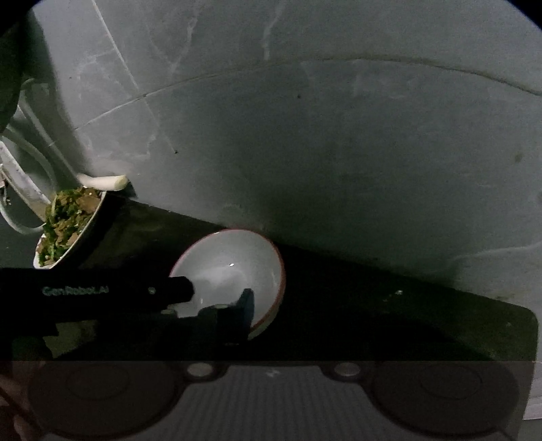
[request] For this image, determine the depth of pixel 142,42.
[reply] Roughly 10.9 centimeters.
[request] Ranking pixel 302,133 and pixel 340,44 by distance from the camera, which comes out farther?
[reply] It's pixel 302,133.
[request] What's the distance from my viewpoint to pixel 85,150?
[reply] About 29.7 centimeters.
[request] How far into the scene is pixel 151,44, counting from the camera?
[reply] About 10.9 centimeters from the camera.
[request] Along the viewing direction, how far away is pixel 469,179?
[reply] Roughly 9.7 centimeters.
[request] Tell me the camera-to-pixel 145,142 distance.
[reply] Pixel 145,142 sits about 20.9 centimeters away.
